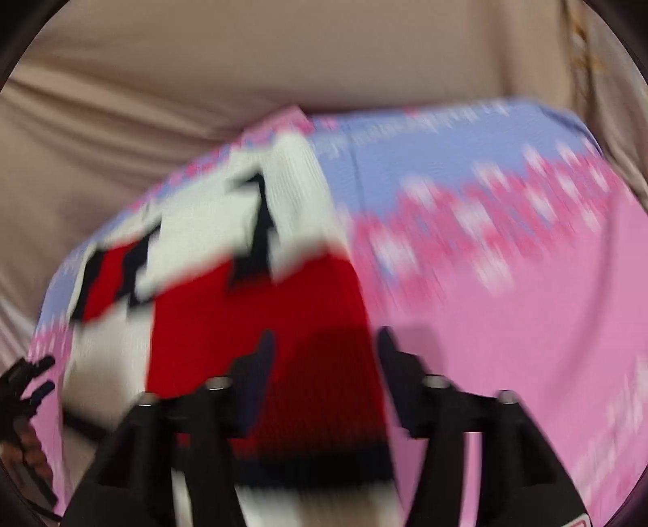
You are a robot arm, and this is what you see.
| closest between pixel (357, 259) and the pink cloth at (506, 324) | the pink cloth at (506, 324) |
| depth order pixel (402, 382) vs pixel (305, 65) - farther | pixel (305, 65) |
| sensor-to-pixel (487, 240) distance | 0.184 m |
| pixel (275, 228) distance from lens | 0.240 m |
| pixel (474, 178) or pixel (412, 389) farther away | pixel (474, 178) |
